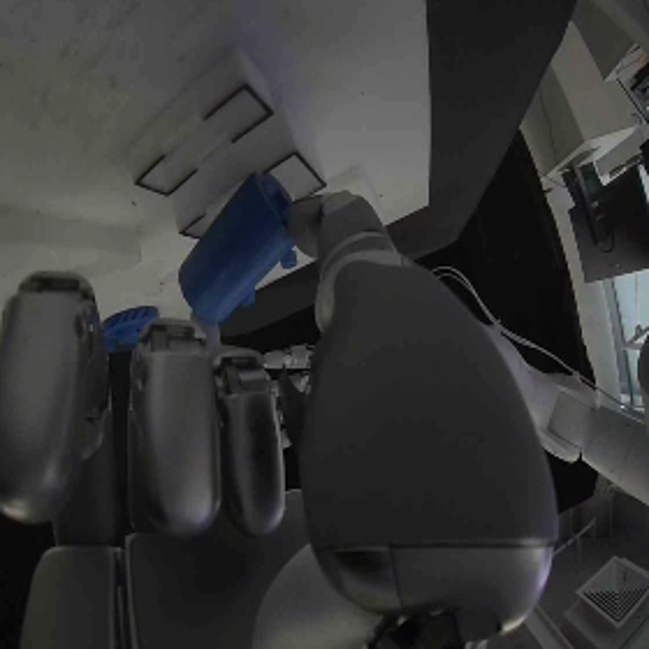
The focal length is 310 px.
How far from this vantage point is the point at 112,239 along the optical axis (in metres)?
0.14

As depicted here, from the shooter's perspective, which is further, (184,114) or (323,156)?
(323,156)

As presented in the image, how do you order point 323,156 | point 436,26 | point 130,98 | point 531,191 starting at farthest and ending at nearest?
point 531,191
point 323,156
point 436,26
point 130,98

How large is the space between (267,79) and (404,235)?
1.171ft

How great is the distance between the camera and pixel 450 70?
0.437 ft

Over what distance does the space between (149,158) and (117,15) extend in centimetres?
4.7

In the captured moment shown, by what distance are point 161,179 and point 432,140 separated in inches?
6.90

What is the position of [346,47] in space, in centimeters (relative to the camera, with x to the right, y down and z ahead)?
(1.1, -8.3, 10.0)

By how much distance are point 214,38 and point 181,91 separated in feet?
0.07

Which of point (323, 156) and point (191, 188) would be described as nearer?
point (191, 188)

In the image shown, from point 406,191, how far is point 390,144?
9.1cm

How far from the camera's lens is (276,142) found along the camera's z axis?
11.3 centimetres

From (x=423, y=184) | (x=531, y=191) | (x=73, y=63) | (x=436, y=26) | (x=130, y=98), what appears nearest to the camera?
(x=73, y=63)

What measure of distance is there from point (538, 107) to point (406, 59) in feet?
5.10

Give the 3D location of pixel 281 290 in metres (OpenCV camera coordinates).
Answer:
(-0.065, -0.041, 0.472)

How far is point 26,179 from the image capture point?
7.8 centimetres

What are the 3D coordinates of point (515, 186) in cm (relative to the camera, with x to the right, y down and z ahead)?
(85.9, -47.6, 120.2)

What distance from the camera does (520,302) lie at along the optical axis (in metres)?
1.22

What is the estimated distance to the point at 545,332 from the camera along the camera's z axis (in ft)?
3.88

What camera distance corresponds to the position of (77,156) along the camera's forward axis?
0.09 m

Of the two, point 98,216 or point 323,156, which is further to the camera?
point 323,156

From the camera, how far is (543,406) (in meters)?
0.47

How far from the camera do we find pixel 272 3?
0.07 meters
